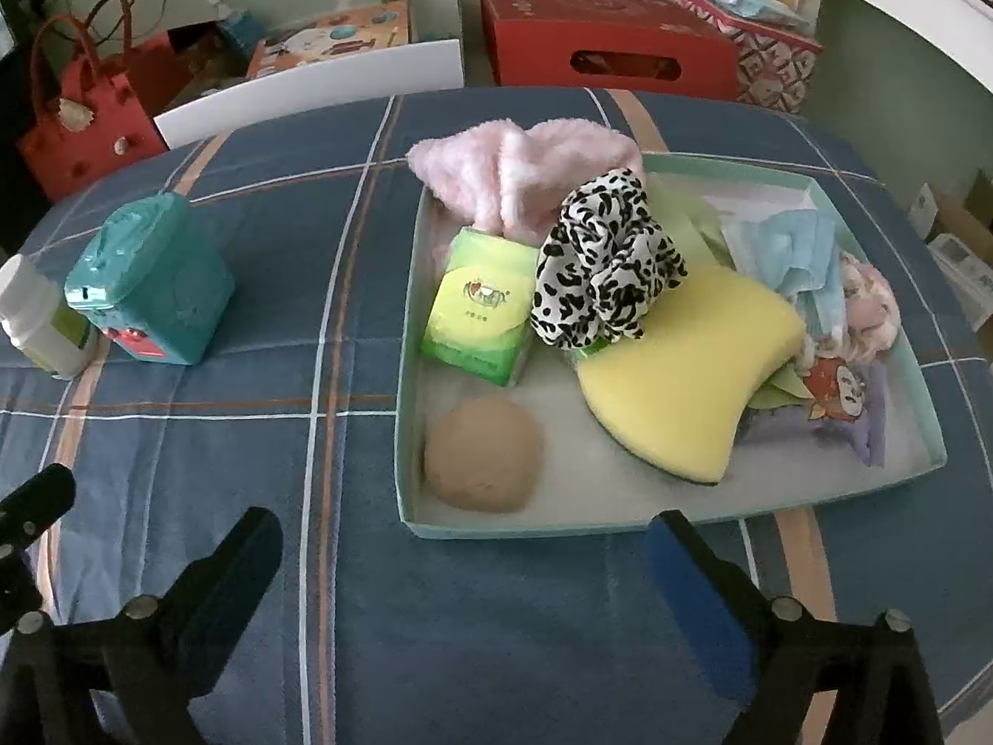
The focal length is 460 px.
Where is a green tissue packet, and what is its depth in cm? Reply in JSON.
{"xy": [482, 311], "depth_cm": 19.7}
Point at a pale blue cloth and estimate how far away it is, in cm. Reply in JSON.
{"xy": [800, 259], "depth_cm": 17.2}
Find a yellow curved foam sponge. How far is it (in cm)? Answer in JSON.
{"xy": [682, 392], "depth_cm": 16.2}
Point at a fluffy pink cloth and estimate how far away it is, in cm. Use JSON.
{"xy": [512, 170], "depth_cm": 20.2}
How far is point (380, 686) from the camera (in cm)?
15.4
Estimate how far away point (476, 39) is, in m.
0.603
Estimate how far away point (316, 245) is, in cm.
28.4
